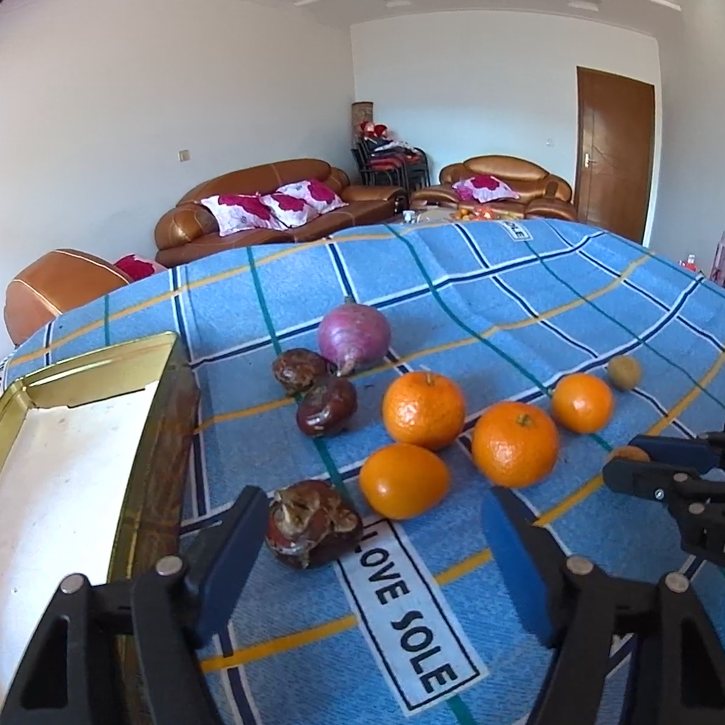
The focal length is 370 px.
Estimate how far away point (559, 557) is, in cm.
7.1
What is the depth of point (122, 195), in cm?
172.4
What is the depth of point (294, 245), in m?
0.320
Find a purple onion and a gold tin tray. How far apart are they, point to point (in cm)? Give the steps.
Purple onion: at (352, 331), depth ~ 24.1 cm
Gold tin tray: at (150, 514), depth ~ 14.0 cm
Gap across the image ~ 13.2 cm
Depth gap = 24.1 - 14.0 = 10.1 cm
Distance = sqrt(gap across the image**2 + depth gap**2) = sqrt(13.2**2 + 10.1**2) = 16.6 cm
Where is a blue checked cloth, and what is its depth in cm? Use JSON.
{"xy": [325, 668], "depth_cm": 11.5}
